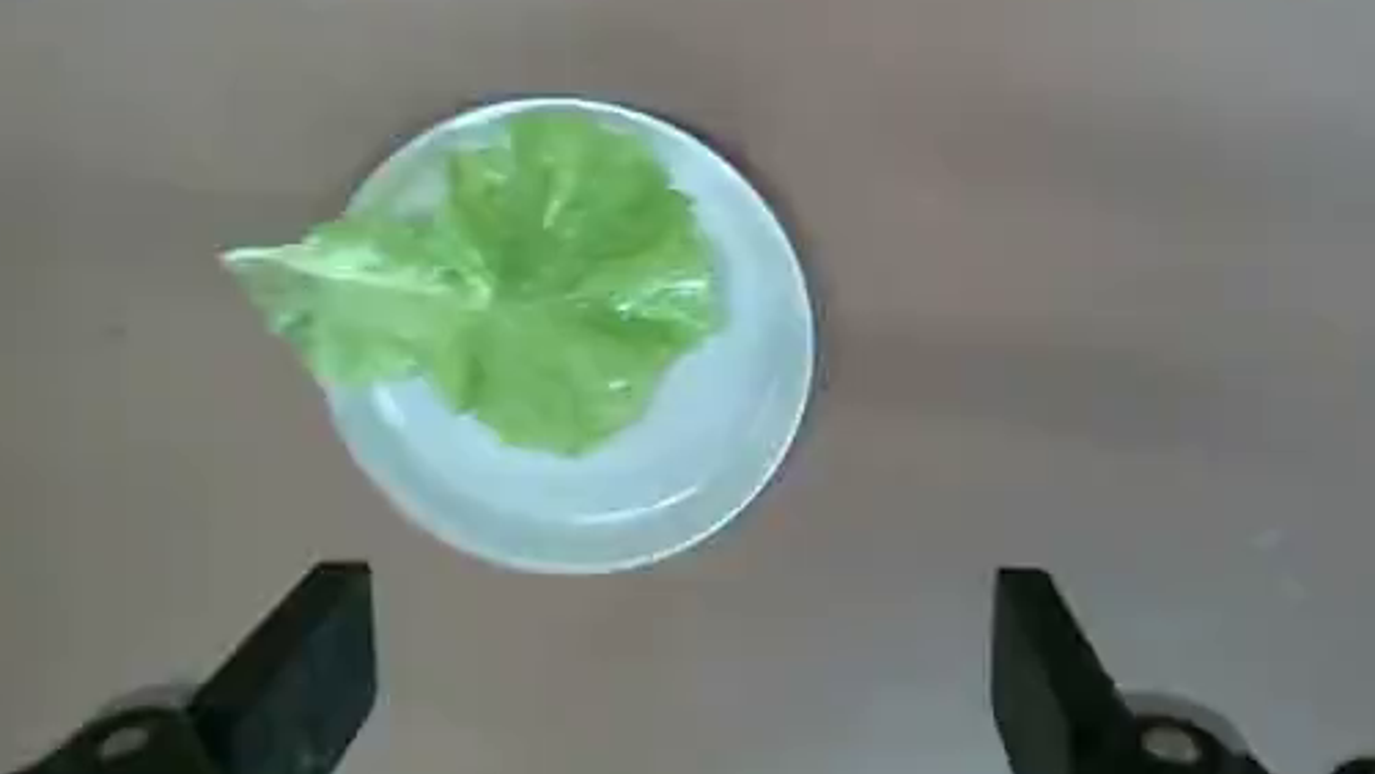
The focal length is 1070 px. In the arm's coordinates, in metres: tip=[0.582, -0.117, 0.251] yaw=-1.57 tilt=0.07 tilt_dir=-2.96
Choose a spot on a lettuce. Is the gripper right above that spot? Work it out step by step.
Lettuce: at (500, 273)
Where the gripper would land: (725, 241)
Error right in the picture: about -0.084 m
Error up in the picture: about -0.011 m
Picture right, in the arm's axes = (cos(yaw), sin(yaw)) = (cos(-1.57), sin(-1.57)) = (0.001, -1.000)
Picture up, in the arm's axes = (-sin(yaw), cos(yaw)) = (1.000, 0.001)
Move = error right * picture right + error up * picture up = -0.084 * (0.001, -1.000) + (-0.011) * (1.000, 0.001) = (-0.011, 0.084) m
Target = tip + move = (0.582, -0.117) + (-0.011, 0.084) = (0.571, -0.033) m
Distance to move = sqrt((-0.011)^2 + 0.084^2) = 0.085 m
Lined up (within 0.02 m)? 0.085 >= 0.02, so no
